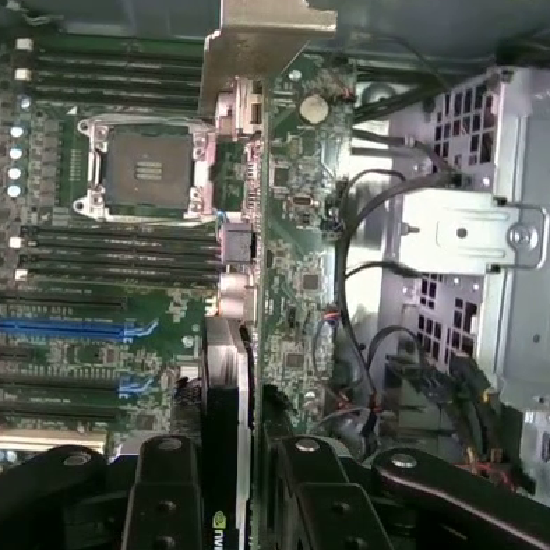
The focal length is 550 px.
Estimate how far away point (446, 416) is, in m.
0.33
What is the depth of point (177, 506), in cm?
8.3
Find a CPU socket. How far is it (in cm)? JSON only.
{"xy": [150, 161], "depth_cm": 38.7}
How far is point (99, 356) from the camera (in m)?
0.40
